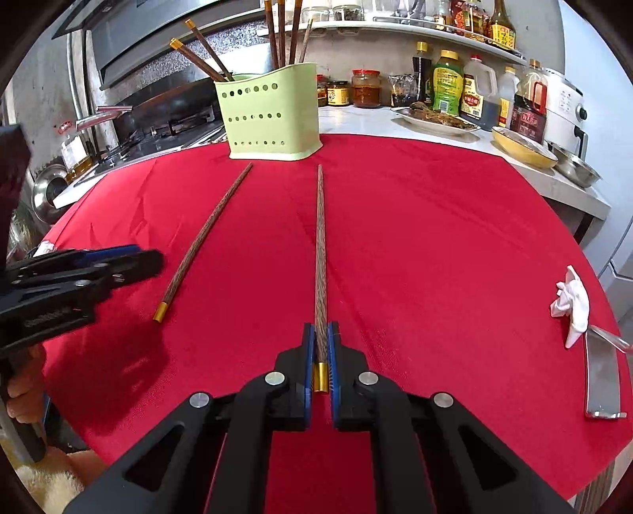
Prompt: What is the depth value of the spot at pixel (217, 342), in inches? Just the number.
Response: 5.3

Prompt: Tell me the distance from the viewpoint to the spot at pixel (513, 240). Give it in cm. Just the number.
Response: 17.9

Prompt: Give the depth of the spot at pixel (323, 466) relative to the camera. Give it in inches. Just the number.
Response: 3.4

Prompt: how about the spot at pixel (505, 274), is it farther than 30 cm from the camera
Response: Nope

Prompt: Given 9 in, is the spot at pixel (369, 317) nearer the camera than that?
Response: Yep

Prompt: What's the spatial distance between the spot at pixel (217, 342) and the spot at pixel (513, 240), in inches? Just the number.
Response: 10.3

